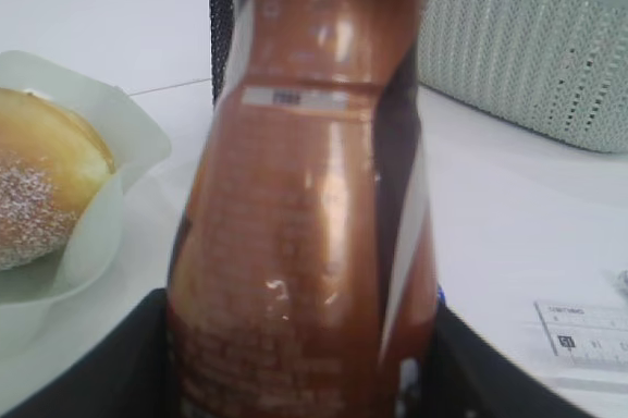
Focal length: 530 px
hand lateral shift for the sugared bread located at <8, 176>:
Left 8.8 centimetres.
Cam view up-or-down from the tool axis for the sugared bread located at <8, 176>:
Up.
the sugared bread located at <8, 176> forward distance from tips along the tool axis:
5.9 centimetres.
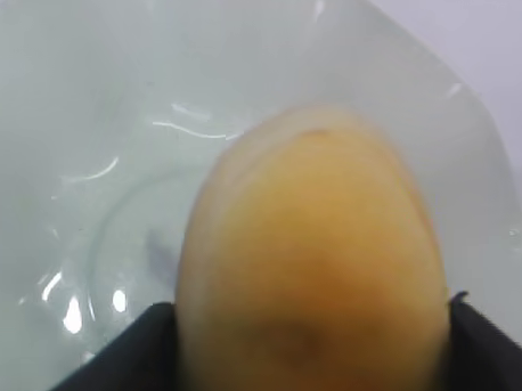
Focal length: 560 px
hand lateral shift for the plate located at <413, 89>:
Right 4.0 centimetres.
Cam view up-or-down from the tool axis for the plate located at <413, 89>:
Up.
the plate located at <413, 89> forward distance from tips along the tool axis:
10.9 centimetres.
